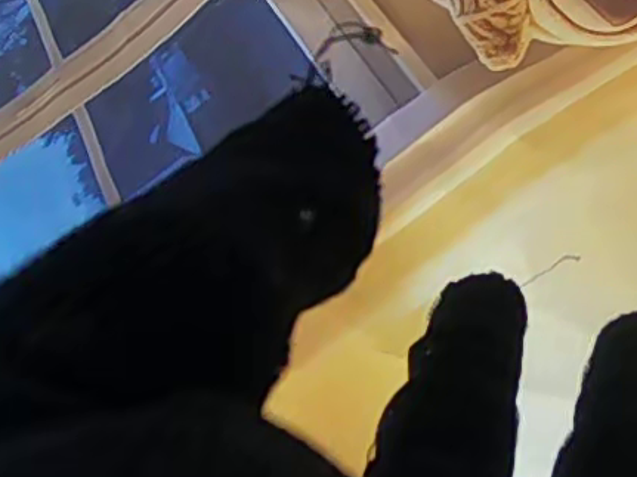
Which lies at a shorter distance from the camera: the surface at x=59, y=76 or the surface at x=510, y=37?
surface at x=510, y=37
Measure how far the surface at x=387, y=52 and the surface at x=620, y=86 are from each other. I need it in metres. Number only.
0.206
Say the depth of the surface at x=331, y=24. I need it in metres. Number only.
0.740
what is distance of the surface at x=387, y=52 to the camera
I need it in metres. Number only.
0.699
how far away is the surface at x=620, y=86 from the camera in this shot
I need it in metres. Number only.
0.600
